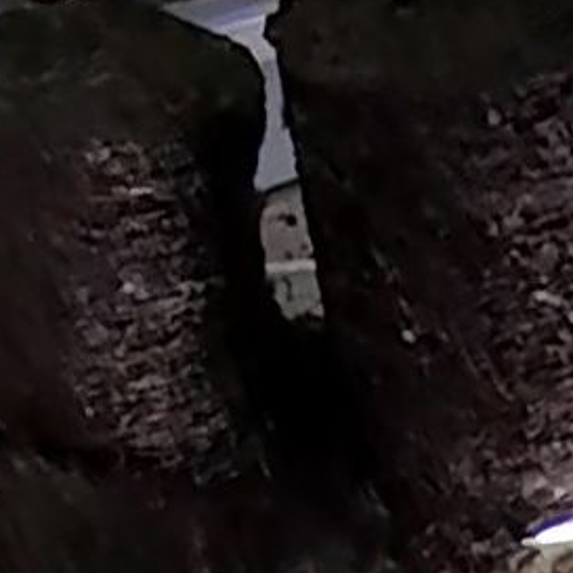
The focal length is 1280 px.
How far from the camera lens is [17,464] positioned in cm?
64.3

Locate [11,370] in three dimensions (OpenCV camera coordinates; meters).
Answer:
(-0.146, 0.045, 0.675)

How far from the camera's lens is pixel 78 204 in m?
0.617

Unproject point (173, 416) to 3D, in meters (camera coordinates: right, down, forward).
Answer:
(-0.062, 0.071, 0.694)

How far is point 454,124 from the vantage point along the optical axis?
0.524 metres

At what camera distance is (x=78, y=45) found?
2.433ft

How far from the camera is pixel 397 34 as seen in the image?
584mm

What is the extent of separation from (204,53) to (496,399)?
27.5 centimetres

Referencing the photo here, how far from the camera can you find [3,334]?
0.665m

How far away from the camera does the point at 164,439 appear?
27.41 inches

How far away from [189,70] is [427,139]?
0.790 feet

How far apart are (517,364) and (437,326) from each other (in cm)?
4.1

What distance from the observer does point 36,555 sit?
1.976 ft

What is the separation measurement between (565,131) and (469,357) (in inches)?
4.66

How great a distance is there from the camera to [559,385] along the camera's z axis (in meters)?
0.593

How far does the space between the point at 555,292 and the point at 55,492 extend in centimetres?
26.5

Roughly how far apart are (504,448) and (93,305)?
0.218m

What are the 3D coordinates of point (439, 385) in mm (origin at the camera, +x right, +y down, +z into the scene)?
(73, 47, 606)
